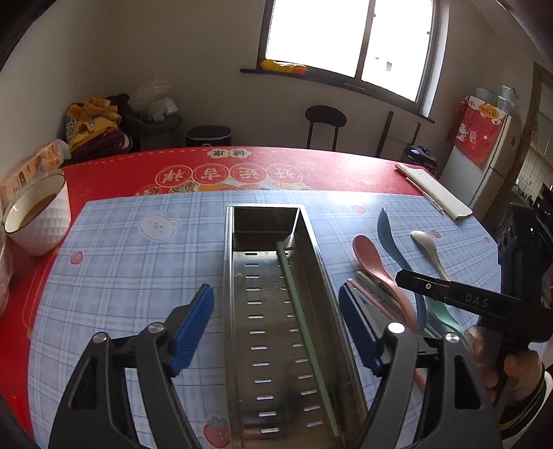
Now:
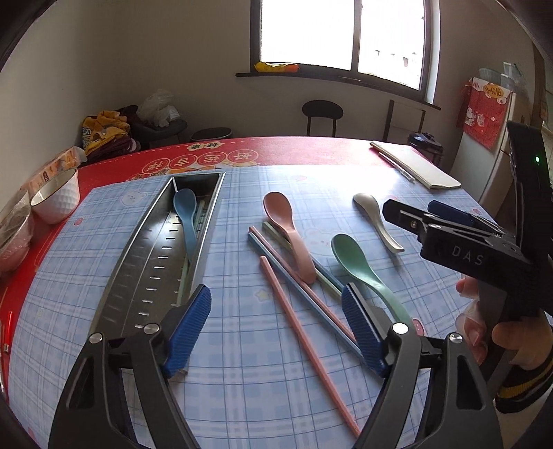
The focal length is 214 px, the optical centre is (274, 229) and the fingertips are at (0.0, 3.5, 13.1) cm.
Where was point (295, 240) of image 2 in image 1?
[399, 293]
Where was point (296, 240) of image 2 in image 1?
[399, 293]
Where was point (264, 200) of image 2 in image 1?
[353, 245]
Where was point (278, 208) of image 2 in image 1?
[368, 254]
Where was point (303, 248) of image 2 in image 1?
[408, 301]
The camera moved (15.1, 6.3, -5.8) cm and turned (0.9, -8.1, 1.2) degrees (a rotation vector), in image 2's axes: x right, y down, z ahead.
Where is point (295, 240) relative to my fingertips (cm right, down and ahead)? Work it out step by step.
Match in image 1: (399, 293)
Lens distortion: too large to triangulate
Depth ≈ 23.8 cm
Right of the camera = (x − centre x) × depth ÷ focal length = (295 − 274) × 23.8 ÷ 214 = 2.3 cm
Down from the camera = (y − centre y) × depth ÷ focal length = (240 − 229) × 23.8 ÷ 214 = 1.2 cm
Offset = (right, down, depth) − fingertips = (2.3, 1.2, 23.8) − (0.0, 3.5, 13.1) = (2.3, -2.3, 10.7) cm
Between the fingers? no
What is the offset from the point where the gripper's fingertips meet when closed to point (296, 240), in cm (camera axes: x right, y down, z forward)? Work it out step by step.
Match in image 1: (399, 293)
Lens distortion: too large to triangulate
Depth ≈ 23.8 cm
Right of the camera = (x − centre x) × depth ÷ focal length = (296 − 274) × 23.8 ÷ 214 = 2.4 cm
Down from the camera = (y − centre y) × depth ÷ focal length = (240 − 229) × 23.8 ÷ 214 = 1.2 cm
Offset = (right, down, depth) − fingertips = (2.4, 1.2, 23.8) − (0.0, 3.5, 13.1) = (2.4, -2.3, 10.7) cm
Between the fingers? no
